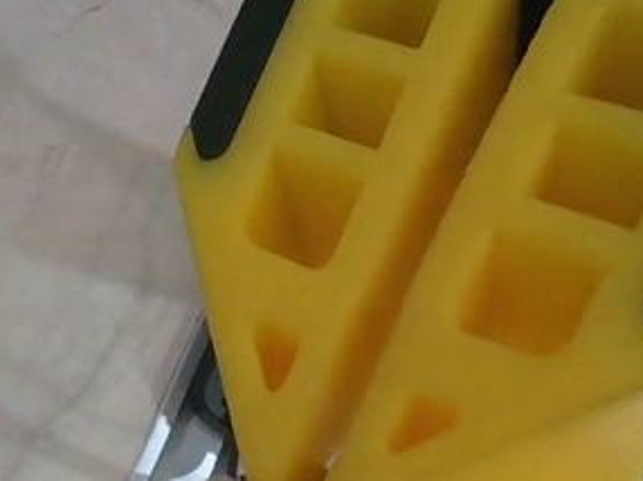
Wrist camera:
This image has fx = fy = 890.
Point (506,466) appears at a camera distance of 0.075 m.
Looking through the camera, point (569,416) is about 0.073 m away.
Point (569,416) lies at a distance from point (457,284) of about 0.015 m.
Seen from the camera, point (376,410) lies at a depth of 0.079 m.
